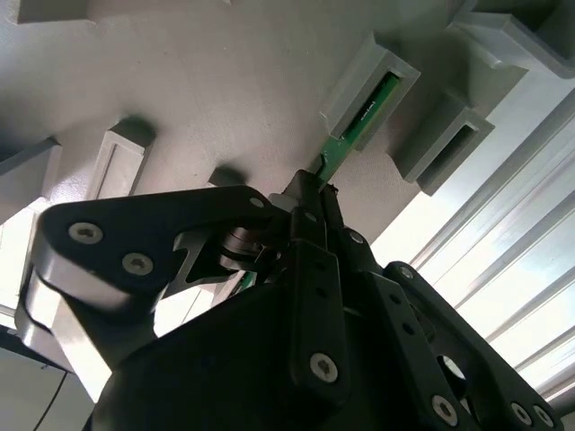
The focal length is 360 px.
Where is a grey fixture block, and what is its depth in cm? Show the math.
Location: (452, 130)
Endpoints: (410, 182), (470, 109)
Span in the image = √((470 - 410)² + (182 - 109)²) = 94 px
Real span ≈ 3.4 cm
Depth = focal length × real span / span in the image = 360 × 3.4 / 94 = 13.0 cm
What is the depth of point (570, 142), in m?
0.161
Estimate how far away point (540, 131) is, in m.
0.160
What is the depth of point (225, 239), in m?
0.112
